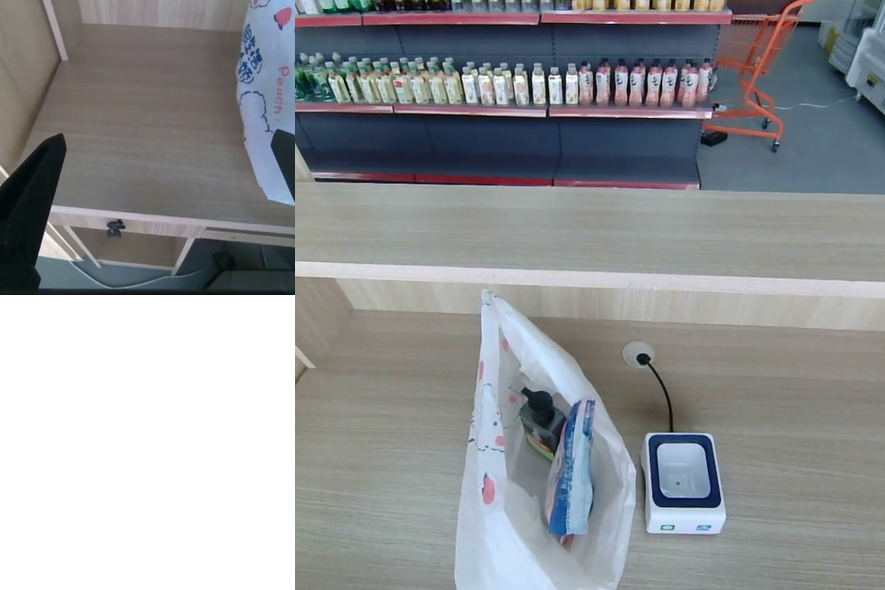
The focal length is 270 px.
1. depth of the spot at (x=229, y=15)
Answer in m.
0.616 metres
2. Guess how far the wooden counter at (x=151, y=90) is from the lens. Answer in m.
0.522 metres
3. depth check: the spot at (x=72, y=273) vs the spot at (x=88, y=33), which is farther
the spot at (x=72, y=273)
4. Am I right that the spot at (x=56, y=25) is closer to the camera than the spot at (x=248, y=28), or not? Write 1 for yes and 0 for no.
0
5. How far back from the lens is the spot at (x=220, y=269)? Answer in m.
0.980 metres
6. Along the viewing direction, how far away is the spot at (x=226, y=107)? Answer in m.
0.504 metres
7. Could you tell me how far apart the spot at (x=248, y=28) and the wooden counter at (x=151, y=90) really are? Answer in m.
0.195 metres
